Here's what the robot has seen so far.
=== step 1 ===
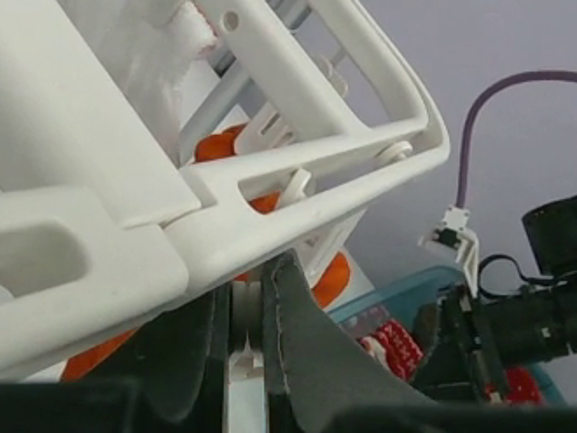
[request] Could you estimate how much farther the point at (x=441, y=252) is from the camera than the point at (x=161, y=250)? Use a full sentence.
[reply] Compared with the point at (x=161, y=250), the point at (x=441, y=252) is farther from the lens by 769 millimeters.
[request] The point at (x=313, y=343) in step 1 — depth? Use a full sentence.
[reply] The point at (x=313, y=343) in step 1 has a depth from the camera of 94 millimeters.
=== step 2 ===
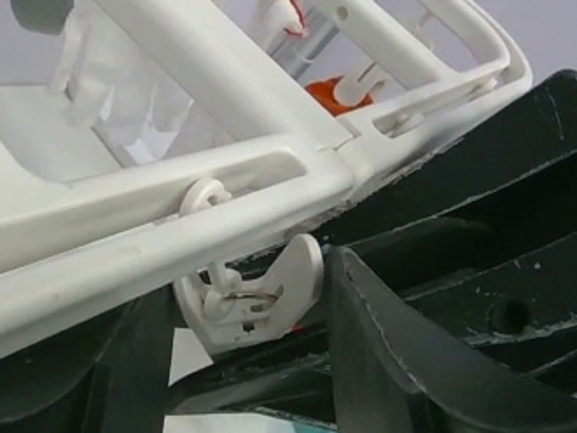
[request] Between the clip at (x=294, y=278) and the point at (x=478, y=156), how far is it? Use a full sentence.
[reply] The segment joining the point at (x=478, y=156) and the clip at (x=294, y=278) has a length of 57 millimeters.
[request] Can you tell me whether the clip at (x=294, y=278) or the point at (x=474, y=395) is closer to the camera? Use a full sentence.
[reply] The clip at (x=294, y=278) and the point at (x=474, y=395) differ in depth, and the closer of them is the point at (x=474, y=395).
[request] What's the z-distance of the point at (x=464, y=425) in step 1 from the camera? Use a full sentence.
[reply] The z-distance from the camera to the point at (x=464, y=425) in step 1 is 35 millimeters.
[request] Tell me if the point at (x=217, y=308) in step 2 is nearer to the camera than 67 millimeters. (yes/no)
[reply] no
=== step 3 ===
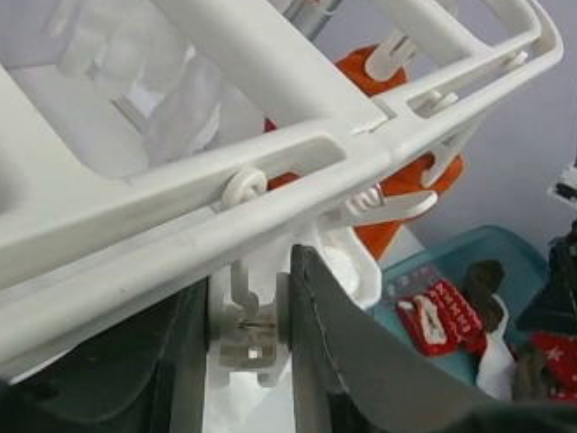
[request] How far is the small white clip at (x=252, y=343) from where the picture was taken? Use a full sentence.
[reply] Seen from the camera, the small white clip at (x=252, y=343) lies at a depth of 126 millimeters.
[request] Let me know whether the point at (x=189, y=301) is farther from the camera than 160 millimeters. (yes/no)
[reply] no
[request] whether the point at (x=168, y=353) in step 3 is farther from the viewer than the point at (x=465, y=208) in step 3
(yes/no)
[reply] no
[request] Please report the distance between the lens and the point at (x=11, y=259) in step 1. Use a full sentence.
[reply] Along the camera's viewing axis, the point at (x=11, y=259) in step 1 is 75 millimeters out.
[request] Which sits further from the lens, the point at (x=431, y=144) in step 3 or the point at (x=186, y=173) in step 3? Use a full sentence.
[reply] For the point at (x=186, y=173) in step 3 versus the point at (x=431, y=144) in step 3, the deeper object is the point at (x=431, y=144) in step 3.
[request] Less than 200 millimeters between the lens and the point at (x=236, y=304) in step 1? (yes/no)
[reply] yes
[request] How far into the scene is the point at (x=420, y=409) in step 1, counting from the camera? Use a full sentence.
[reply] Relative to the camera, the point at (x=420, y=409) in step 1 sits at a depth of 36 millimeters.
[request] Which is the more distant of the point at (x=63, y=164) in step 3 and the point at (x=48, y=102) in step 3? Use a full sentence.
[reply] Of the two, the point at (x=63, y=164) in step 3 and the point at (x=48, y=102) in step 3, the farther is the point at (x=48, y=102) in step 3.
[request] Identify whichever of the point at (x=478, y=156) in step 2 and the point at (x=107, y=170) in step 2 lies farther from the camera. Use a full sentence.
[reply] Comparing the point at (x=478, y=156) in step 2 with the point at (x=107, y=170) in step 2, the object at greater depth is the point at (x=107, y=170) in step 2.
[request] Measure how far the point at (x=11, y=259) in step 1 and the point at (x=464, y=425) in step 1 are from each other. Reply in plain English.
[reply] Straight-line distance, the point at (x=11, y=259) in step 1 to the point at (x=464, y=425) in step 1: 56 millimeters.
